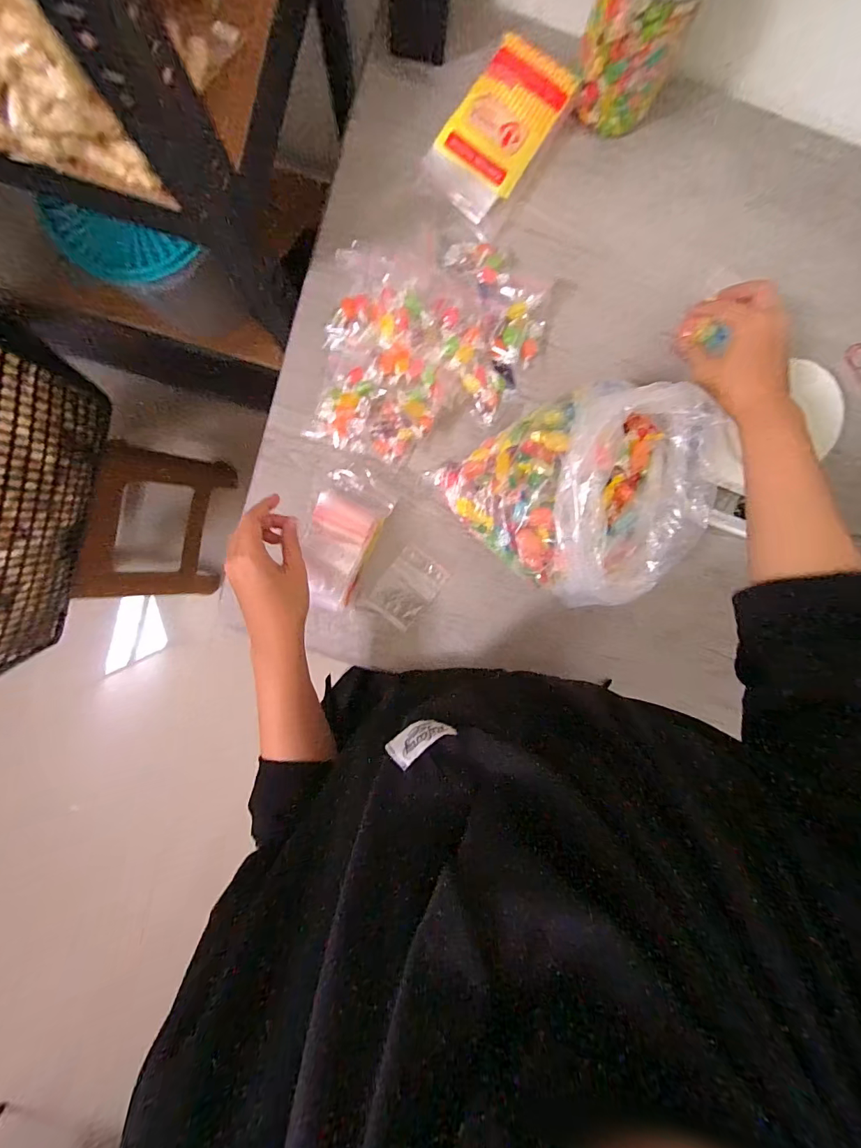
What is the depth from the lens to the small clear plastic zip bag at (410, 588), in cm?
46.3
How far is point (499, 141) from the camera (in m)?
0.404
